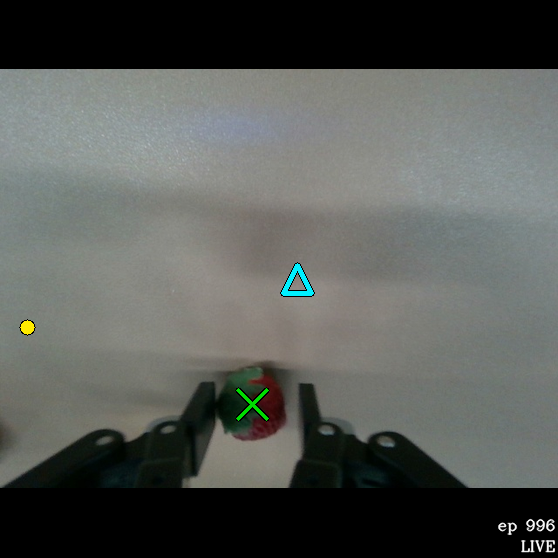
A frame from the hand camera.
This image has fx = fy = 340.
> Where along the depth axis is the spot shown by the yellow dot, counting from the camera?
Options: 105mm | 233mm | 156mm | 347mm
156mm
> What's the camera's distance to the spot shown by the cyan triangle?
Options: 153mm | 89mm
153mm
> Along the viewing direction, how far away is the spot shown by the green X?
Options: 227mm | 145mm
145mm
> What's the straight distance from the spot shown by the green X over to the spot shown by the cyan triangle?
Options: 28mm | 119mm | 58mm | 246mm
58mm
